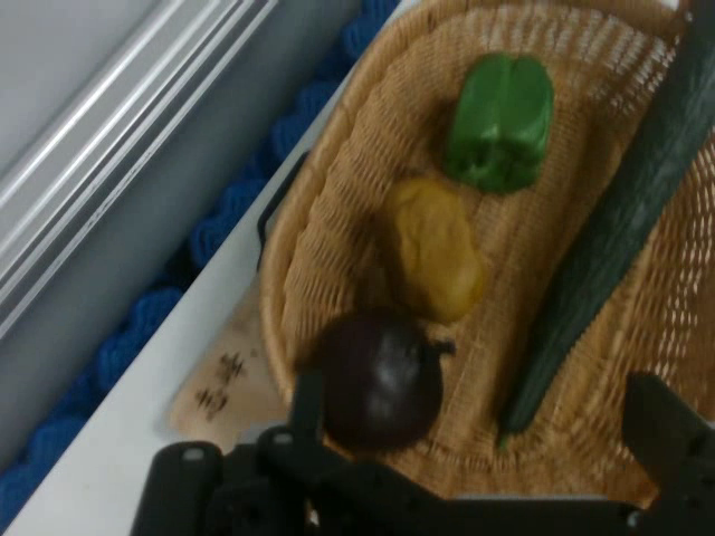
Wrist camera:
<question>Exceeds 5 inches in width: the green pepper near (497, 139)?</question>
<answer>No.</answer>
<question>Is the green pepper near (497, 139) or the woven wicker basket the nearer one?</question>
<answer>green pepper</answer>
<question>Measure the green pepper near (497, 139) for me, longest side. (Unit: inches)</question>
<answer>3.5</answer>
